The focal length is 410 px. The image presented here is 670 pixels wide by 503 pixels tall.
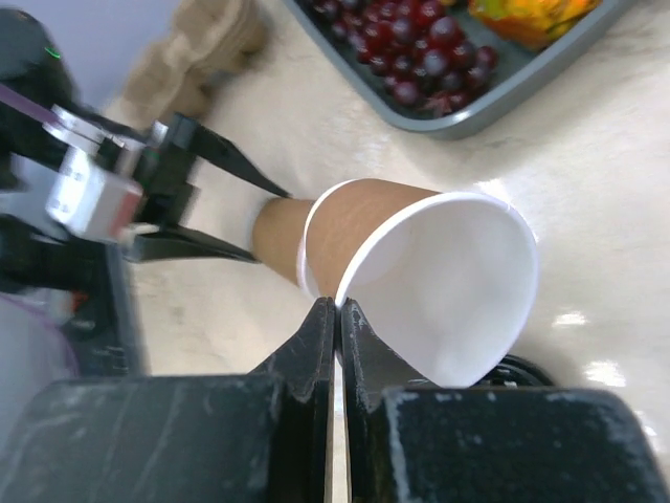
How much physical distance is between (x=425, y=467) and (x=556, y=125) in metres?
0.35

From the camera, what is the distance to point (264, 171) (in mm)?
468

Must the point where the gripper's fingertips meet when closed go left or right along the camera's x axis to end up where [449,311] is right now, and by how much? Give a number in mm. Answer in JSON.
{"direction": "right", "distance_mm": 51}

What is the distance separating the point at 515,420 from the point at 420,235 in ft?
0.54

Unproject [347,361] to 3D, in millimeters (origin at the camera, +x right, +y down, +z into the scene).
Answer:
(1, 22, 88)

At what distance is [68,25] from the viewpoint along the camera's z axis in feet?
1.88

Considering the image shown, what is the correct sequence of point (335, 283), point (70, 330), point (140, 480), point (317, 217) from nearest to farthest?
point (140, 480)
point (335, 283)
point (317, 217)
point (70, 330)

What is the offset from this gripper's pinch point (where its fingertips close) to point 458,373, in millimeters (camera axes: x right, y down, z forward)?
(51, 32, 29)

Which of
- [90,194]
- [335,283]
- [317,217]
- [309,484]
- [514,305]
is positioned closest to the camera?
[309,484]

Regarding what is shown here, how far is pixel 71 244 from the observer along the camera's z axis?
0.59 meters

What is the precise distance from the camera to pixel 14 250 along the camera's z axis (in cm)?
48.3

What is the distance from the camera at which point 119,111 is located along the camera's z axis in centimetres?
55.3

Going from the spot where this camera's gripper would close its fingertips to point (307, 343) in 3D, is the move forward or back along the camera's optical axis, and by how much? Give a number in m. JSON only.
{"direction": "back", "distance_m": 0.051}

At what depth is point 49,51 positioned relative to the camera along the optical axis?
0.815ft

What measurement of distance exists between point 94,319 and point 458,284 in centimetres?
54.9

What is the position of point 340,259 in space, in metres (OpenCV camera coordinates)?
(-0.001, 0.001, 0.149)

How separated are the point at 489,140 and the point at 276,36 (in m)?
0.31

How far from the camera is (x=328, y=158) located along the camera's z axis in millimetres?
427

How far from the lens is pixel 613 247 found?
0.29 meters

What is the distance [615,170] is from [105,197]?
1.120 ft

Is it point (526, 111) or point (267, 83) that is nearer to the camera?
point (526, 111)

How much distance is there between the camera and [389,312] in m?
0.20

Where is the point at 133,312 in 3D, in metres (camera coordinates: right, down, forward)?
(-0.277, 0.072, 0.539)

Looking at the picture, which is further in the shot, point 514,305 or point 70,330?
point 70,330

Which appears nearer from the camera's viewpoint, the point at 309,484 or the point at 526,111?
the point at 309,484

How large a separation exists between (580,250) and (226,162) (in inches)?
10.87

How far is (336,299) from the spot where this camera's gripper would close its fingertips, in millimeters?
14
